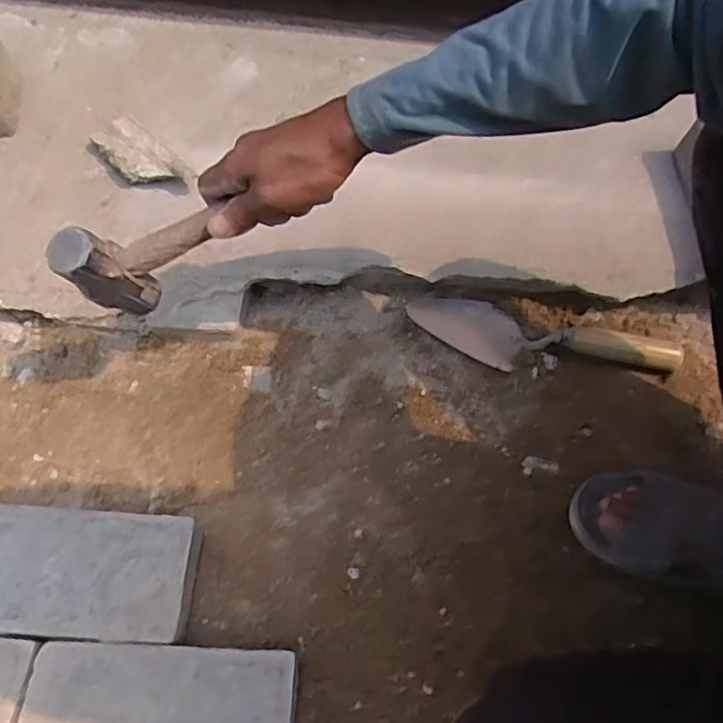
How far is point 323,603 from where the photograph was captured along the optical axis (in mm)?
576

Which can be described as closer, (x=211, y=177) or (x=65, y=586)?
(x=211, y=177)

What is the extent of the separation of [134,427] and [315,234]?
11.51 inches

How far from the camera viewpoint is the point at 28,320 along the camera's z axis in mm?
687

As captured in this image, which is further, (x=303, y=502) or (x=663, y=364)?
(x=663, y=364)

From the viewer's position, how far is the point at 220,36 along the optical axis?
810mm

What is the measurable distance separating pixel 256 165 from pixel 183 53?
48.8cm

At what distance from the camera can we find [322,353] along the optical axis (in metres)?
0.70

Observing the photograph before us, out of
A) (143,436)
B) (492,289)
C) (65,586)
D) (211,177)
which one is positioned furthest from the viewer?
(492,289)

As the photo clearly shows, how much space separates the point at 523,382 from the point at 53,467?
0.52m

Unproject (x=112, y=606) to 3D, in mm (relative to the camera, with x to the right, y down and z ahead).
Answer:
(-208, 205, 506)

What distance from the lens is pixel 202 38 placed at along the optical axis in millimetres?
806

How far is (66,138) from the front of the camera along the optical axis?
2.460ft

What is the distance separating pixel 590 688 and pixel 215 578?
388 millimetres

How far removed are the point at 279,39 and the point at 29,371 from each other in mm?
522

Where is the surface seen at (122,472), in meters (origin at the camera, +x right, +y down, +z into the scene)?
(-0.248, 0.115, 0.629)

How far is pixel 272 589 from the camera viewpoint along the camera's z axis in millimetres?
580

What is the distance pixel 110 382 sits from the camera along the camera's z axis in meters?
0.68

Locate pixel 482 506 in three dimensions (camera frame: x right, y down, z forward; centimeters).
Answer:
(12.6, 15.1, 62.9)

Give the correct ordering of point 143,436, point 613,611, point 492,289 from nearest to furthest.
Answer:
1. point 613,611
2. point 143,436
3. point 492,289

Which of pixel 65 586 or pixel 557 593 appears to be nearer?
pixel 65 586

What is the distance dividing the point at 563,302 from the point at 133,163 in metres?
0.54

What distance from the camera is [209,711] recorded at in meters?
0.47
